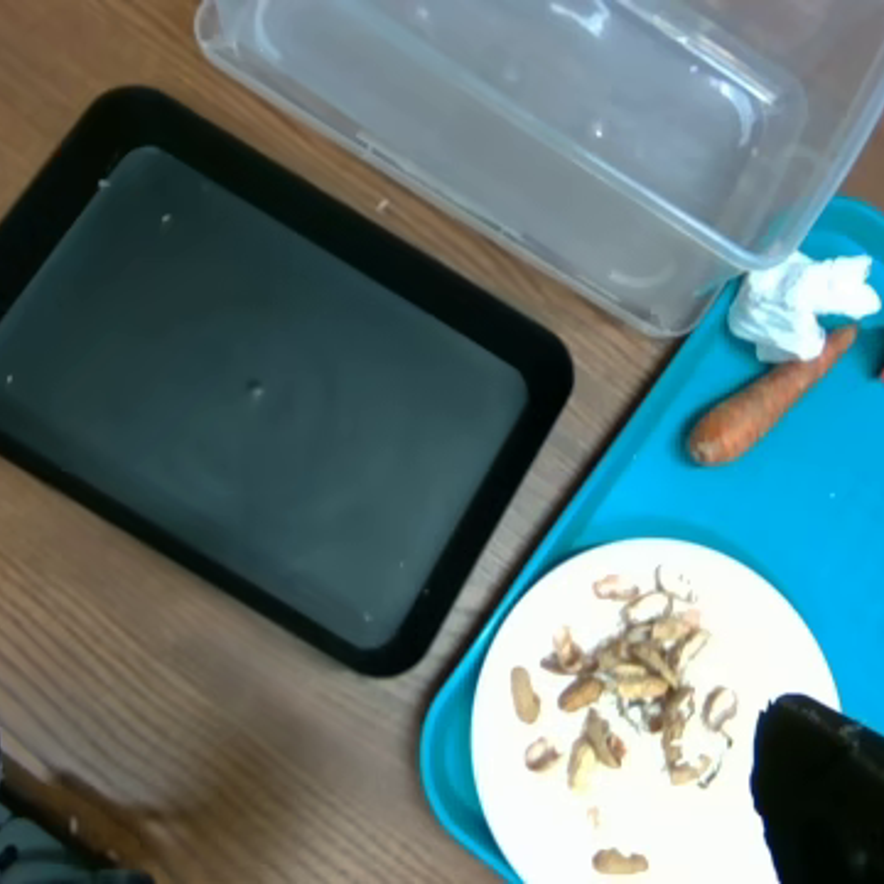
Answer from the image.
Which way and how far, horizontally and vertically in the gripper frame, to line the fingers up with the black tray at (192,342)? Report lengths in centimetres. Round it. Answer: Shift 9 centimetres to the left and 6 centimetres down.
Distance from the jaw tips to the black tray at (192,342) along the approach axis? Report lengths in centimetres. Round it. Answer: 31 centimetres from the fingertips.
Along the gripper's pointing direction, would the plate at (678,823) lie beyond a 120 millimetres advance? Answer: Yes.
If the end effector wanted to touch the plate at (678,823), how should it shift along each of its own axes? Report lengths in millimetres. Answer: Measured from the fingertips in the gripper frame, the plate at (678,823) lies 146 millimetres to the right, 261 millimetres down and 193 millimetres forward.
